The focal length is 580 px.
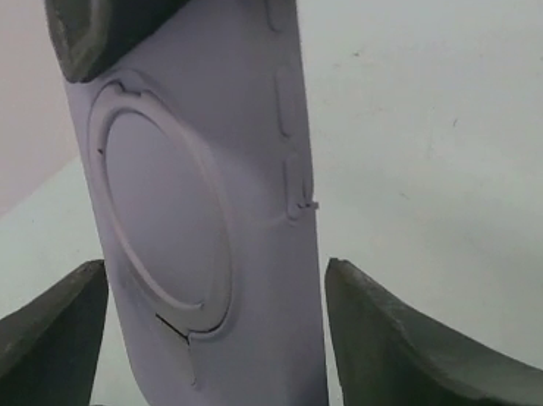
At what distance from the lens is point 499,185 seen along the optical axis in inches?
14.86

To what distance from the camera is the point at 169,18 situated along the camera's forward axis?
0.293 ft

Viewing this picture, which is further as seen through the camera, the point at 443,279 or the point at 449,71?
the point at 449,71

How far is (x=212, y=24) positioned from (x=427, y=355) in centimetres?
5.7

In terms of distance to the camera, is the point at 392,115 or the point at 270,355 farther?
the point at 392,115

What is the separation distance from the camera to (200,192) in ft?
0.343

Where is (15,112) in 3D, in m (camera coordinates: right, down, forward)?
(-0.291, -0.103, 0.623)

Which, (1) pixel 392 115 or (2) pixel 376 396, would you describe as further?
(1) pixel 392 115

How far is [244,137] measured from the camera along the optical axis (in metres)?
0.091

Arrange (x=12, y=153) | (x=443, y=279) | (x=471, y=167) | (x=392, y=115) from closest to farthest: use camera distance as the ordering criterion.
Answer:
(x=443, y=279) → (x=471, y=167) → (x=392, y=115) → (x=12, y=153)

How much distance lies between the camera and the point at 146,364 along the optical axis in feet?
0.515

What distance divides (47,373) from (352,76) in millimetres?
479

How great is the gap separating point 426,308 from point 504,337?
0.147 ft

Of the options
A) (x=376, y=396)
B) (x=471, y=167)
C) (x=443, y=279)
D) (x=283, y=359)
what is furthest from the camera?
(x=471, y=167)

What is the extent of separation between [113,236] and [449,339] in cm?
8.5

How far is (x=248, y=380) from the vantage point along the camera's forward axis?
117 mm

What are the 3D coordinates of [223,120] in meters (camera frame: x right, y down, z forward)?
(-0.008, -0.013, 0.093)

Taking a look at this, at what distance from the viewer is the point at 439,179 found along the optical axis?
402mm

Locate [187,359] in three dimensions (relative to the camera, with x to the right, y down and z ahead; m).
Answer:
(-0.020, 0.037, 0.135)

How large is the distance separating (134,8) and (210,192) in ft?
0.116

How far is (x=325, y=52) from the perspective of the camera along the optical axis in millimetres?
580

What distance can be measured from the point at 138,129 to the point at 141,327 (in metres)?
0.061

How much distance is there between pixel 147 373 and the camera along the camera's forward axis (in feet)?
0.520
